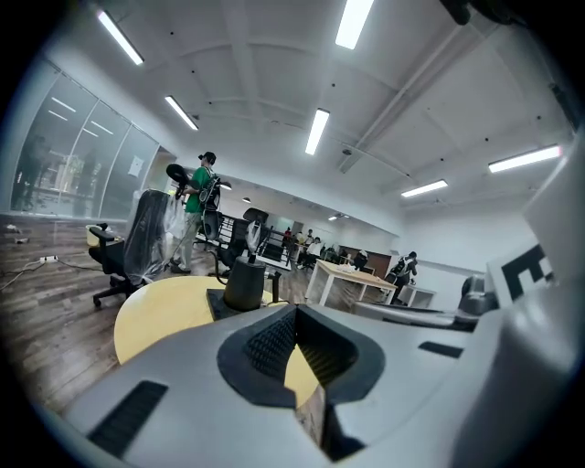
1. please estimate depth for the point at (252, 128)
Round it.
355 centimetres
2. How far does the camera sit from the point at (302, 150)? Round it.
406 centimetres
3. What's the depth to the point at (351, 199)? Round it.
432 centimetres
